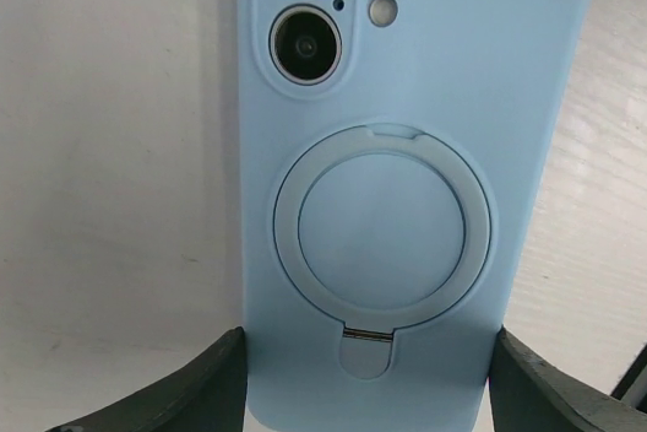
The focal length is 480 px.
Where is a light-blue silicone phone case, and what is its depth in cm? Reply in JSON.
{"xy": [391, 173], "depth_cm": 12.3}
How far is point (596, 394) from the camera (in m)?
0.095
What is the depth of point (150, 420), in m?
0.081
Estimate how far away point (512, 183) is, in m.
0.124
